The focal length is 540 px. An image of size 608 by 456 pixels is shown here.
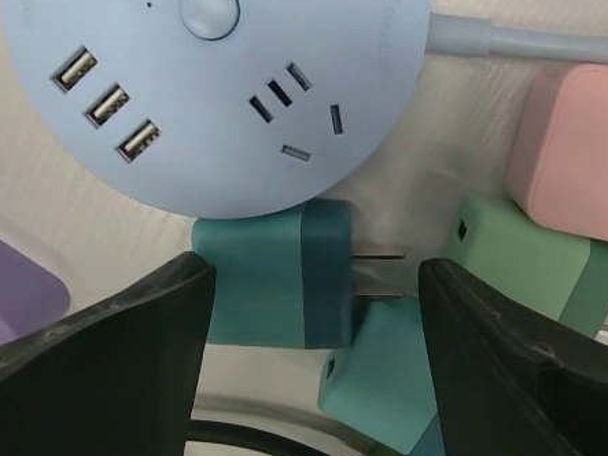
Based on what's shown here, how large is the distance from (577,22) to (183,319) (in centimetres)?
13.4

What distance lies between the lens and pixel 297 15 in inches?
5.00

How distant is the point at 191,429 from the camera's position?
7.34 inches

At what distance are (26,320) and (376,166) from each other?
11.6 cm

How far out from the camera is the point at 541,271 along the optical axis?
0.145 meters

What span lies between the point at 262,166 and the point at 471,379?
0.238 feet

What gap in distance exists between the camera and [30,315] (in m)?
0.168

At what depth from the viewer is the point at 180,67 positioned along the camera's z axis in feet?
0.437

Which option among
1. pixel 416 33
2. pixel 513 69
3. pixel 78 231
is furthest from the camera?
pixel 78 231

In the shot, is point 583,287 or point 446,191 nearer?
point 583,287

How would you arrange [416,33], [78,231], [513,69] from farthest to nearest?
1. [78,231]
2. [513,69]
3. [416,33]

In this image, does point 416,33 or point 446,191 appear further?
point 446,191

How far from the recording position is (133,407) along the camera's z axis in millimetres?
94

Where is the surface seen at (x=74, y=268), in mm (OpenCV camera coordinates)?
(-77, 14, 186)

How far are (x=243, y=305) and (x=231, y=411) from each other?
0.063m

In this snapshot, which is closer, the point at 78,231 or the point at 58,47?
the point at 58,47

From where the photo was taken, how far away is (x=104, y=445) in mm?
82

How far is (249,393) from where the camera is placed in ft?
0.643

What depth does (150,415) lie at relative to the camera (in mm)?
103

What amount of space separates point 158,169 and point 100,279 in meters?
0.062

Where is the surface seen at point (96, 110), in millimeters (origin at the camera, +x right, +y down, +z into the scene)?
(-53, -30, 139)

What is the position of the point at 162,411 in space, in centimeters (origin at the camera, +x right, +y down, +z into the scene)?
(-2.8, 3.6, 11.0)

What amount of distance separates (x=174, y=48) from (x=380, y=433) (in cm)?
12.5
